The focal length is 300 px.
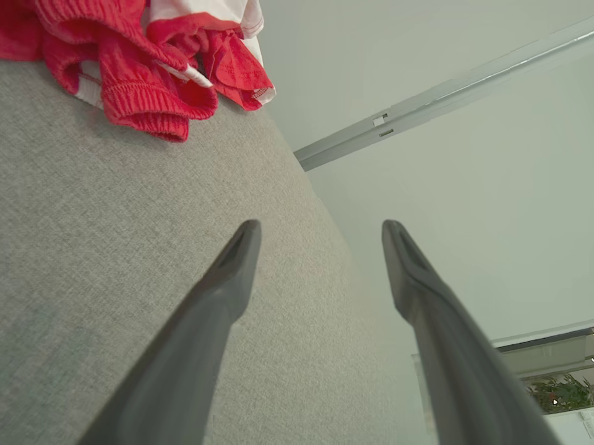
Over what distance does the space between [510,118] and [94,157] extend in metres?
0.794

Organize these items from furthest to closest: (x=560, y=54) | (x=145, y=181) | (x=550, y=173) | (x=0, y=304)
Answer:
(x=550, y=173) > (x=560, y=54) > (x=145, y=181) > (x=0, y=304)

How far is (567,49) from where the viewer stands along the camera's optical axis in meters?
0.535

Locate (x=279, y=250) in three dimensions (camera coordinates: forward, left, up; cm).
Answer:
(30.0, 1.7, -2.7)

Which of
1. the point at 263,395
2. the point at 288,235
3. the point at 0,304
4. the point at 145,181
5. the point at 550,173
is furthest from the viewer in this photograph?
the point at 550,173

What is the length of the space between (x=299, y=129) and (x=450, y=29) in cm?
38.2

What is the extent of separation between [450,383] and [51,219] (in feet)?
0.559

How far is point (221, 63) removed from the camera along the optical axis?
0.266 meters

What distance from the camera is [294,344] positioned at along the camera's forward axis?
274mm

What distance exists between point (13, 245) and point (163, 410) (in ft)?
0.402

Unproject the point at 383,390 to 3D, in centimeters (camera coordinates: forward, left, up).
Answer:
(44.6, -12.9, -24.9)

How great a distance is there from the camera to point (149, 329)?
0.551 feet

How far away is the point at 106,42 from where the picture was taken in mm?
149

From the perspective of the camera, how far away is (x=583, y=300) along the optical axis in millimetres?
910

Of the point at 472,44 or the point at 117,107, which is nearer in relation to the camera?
the point at 117,107

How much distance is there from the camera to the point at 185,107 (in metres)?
0.195

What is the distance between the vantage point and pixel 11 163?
0.134 m

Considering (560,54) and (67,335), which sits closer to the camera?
(67,335)

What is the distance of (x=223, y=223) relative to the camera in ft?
0.787

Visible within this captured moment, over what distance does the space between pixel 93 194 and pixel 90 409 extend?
10.3 centimetres

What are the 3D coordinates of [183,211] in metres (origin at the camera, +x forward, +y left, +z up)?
(0.209, 0.077, 0.008)

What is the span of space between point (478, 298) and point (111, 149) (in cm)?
113.2

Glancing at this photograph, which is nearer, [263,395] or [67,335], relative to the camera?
[67,335]
